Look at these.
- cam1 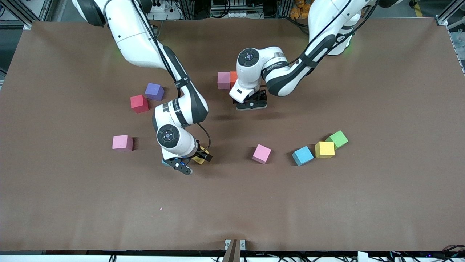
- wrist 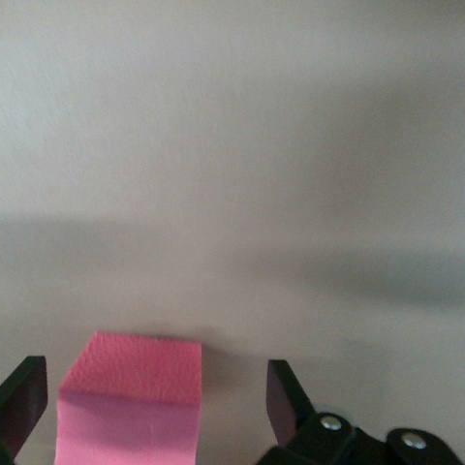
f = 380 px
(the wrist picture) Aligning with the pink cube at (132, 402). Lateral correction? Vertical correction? It needs 9 millimetres to the left and 3 millimetres down.
